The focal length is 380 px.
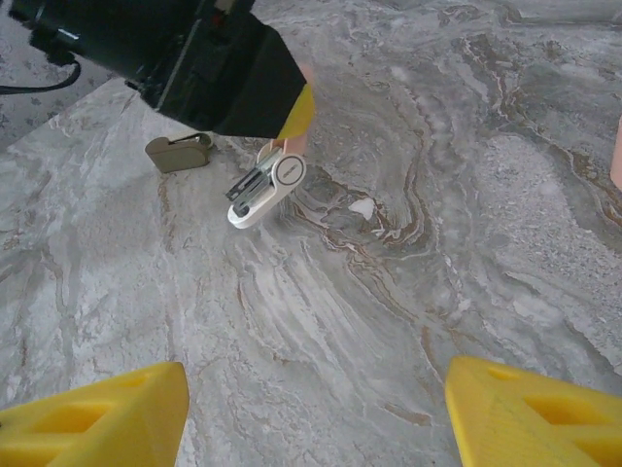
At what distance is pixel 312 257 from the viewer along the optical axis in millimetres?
276

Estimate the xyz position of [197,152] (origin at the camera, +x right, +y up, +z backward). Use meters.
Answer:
(-0.112, 0.080, -0.370)

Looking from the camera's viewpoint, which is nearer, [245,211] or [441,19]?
[245,211]

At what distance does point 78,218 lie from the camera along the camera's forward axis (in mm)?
388

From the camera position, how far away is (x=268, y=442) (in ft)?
0.682

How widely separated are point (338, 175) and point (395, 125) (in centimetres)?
7.4

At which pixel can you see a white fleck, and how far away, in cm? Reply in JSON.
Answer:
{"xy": [362, 206], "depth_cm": 29.3}

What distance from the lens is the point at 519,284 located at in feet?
0.729

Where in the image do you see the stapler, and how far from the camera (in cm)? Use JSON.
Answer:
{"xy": [264, 190], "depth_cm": 25.9}

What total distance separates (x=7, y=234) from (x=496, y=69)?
1.730 ft

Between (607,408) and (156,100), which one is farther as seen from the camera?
(156,100)

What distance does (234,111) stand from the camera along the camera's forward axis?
7.72 inches

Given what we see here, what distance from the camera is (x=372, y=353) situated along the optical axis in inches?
8.74

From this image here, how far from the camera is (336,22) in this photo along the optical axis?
49.6cm

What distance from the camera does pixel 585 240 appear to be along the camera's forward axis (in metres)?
0.227

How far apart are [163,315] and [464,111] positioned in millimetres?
297

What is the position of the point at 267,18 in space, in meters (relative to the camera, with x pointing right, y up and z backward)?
(-0.067, 0.324, -0.569)

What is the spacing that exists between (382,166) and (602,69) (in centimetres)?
19.8
